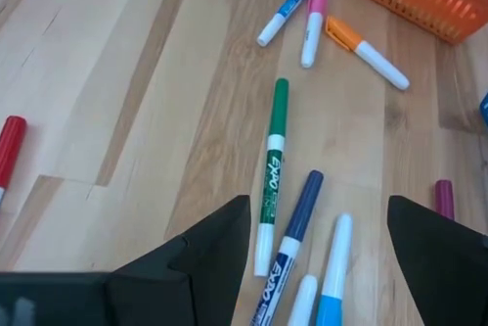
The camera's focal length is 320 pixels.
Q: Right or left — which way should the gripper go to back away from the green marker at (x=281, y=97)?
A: right
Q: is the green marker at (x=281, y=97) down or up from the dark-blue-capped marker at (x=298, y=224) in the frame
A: up
